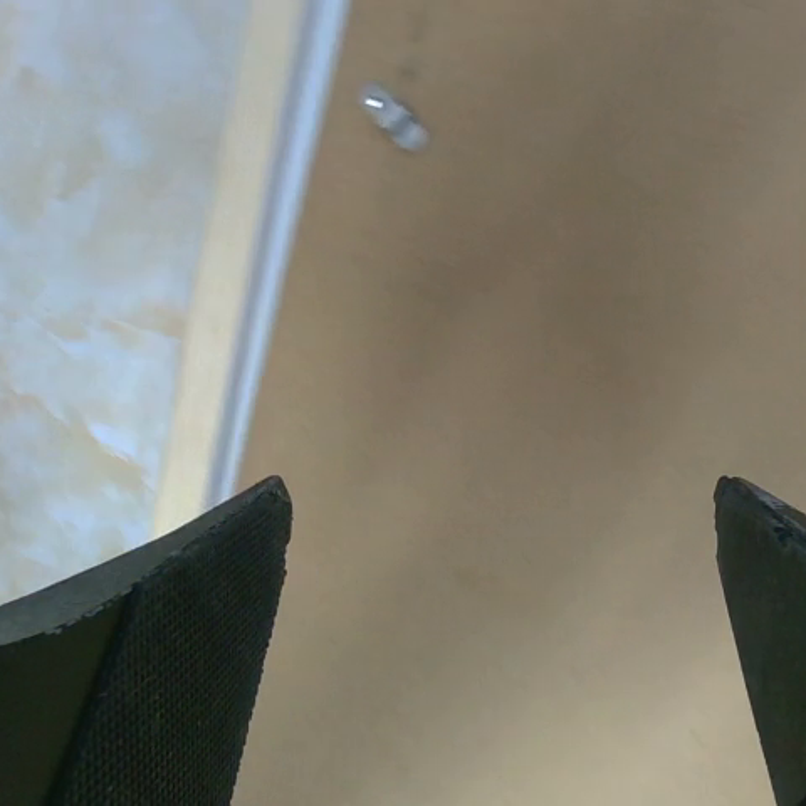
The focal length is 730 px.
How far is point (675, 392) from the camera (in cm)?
22.4
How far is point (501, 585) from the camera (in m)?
0.237
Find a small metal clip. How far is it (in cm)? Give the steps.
Location: (393, 118)
Opposite edges: (364, 88), (422, 146)
Size in the image = sqrt((422 - 364)**2 + (146 - 88)**2) = 82 px
Actual size ~ 2.4 cm
Distance = focal length * actual size / size in the image = 730 * 2.4 / 82 = 21.4 cm
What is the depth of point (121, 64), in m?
0.218
